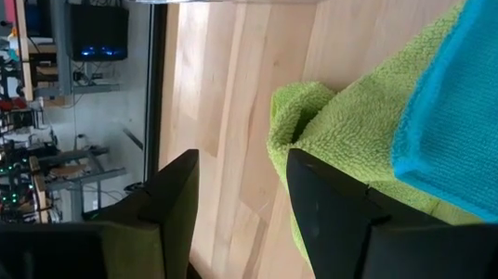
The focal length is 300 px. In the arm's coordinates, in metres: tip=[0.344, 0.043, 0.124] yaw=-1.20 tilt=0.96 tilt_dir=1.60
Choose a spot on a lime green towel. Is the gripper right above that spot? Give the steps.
Lime green towel: pixel (333, 132)
Where the gripper would land: (347, 146)
Error right in the image ≈ -0.007 m
Error up in the image ≈ 0.007 m
Image right, in the arm's axes = (cos(yaw), sin(yaw)) = (cos(-1.20), sin(-1.20)) = (0.362, -0.932)
Image up, in the arm's axes = (-sin(yaw), cos(yaw)) = (0.932, 0.362)
Move = error right × image right + error up × image up = -0.007 × (0.362, -0.932) + 0.007 × (0.932, 0.362) = (0.004, 0.009) m
Target = tip + move = (0.344, 0.043) + (0.004, 0.009) = (0.348, 0.052) m
Length of the move = √(0.004² + 0.009²) = 0.010 m
Lined up (within 0.02 m)? 0.010 < 0.02, so yes
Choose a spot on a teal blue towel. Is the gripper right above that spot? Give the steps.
Teal blue towel: pixel (453, 95)
Where the gripper would land: (347, 146)
Error right in the image ≈ 0.039 m
Error up in the image ≈ 0.027 m
Image right, in the arm's axes = (cos(yaw), sin(yaw)) = (cos(-1.20), sin(-1.20)) = (0.362, -0.932)
Image up, in the arm's axes = (-sin(yaw), cos(yaw)) = (0.932, 0.362)
Move = error right × image right + error up × image up = 0.039 × (0.362, -0.932) + 0.027 × (0.932, 0.362) = (0.039, -0.027) m
Target = tip + move = (0.344, 0.043) + (0.039, -0.027) = (0.383, 0.016) m
Length of the move = √(0.039² + (-0.027)²) = 0.047 m
Lined up (within 0.02 m)? 0.047 ≥ 0.02, so no
